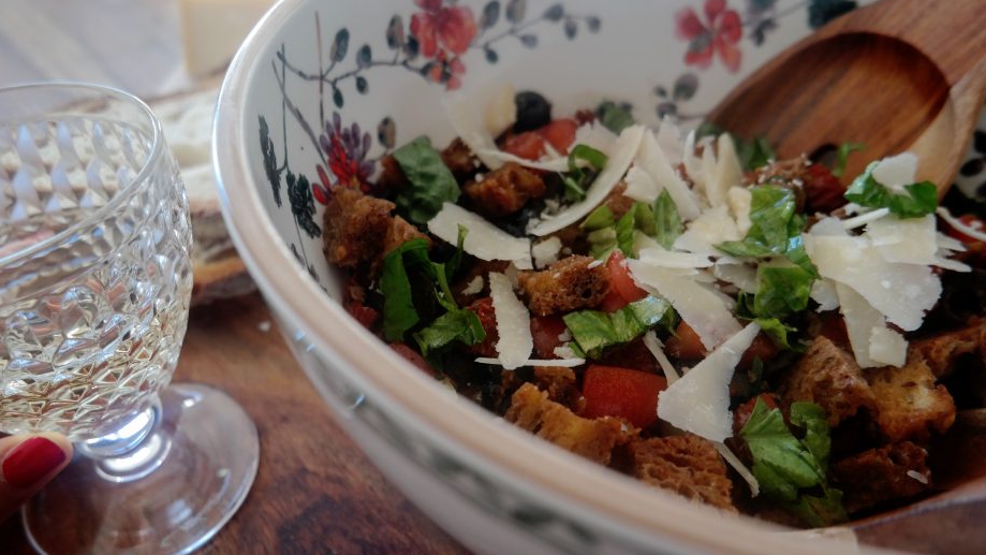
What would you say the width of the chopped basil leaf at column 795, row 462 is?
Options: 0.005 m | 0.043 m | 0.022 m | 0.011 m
0.022 m
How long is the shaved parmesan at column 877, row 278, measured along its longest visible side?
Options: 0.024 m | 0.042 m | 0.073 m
0.042 m
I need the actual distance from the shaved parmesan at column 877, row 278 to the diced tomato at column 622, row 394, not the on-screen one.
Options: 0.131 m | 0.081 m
0.081 m
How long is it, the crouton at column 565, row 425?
0.027 m
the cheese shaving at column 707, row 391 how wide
0.017 m
